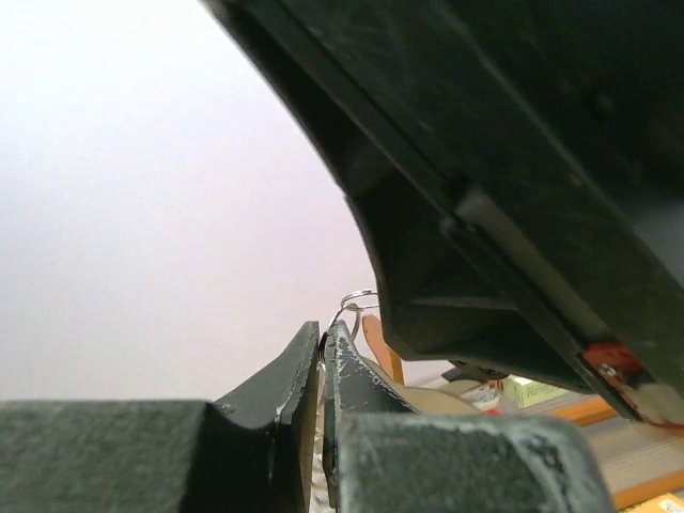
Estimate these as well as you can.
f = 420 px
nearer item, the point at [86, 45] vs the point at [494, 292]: point at [494, 292]
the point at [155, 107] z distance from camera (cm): 56
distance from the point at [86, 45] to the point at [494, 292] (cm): 65
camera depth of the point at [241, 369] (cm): 61
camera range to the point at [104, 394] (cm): 57
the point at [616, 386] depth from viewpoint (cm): 6
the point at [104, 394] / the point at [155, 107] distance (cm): 40
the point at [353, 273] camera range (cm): 63
